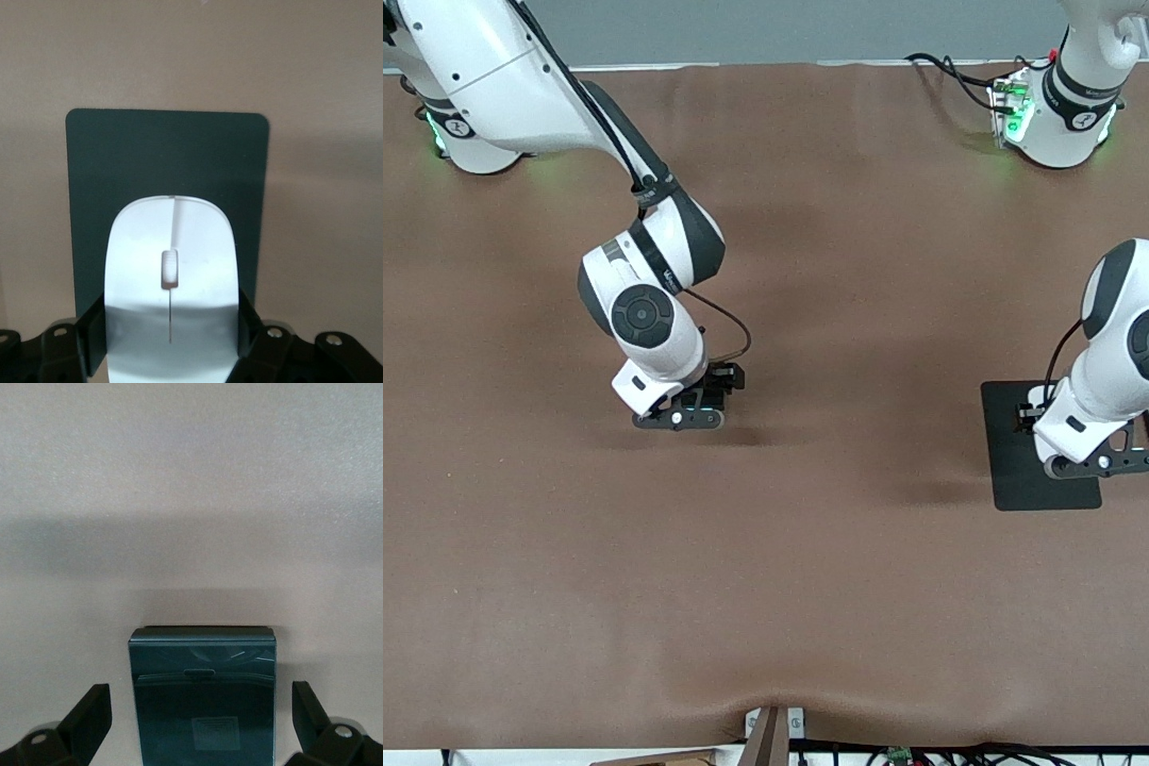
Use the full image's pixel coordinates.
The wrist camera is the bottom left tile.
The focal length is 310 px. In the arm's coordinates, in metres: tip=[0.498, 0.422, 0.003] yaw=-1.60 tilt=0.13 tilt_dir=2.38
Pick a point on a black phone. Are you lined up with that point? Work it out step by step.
Black phone: at (202, 695)
Going straight down, the gripper lands at: (201, 687)
Error right in the picture ~ 0.004 m
Error up in the picture ~ 0.009 m, ignoring height (the point only appears below the landing spot because of the viewpoint)
Picture right, in the arm's axes = (cos(yaw), sin(yaw)) = (cos(-1.60), sin(-1.60)) = (-0.029, -1.000)
Picture up, in the arm's axes = (-sin(yaw), cos(yaw)) = (1.000, -0.029)
Move = error right * picture right + error up * picture up = 0.004 * (-0.029, -1.000) + 0.009 * (1.000, -0.029) = (0.009, -0.004) m
Goal = tip + move = (0.498, 0.422) + (0.009, -0.004) = (0.507, 0.418) m
Length of the move = sqrt(0.009**2 + (-0.004)**2) = 0.010 m
Lined up (within 0.02 m)? 0.010 < 0.02, so yes
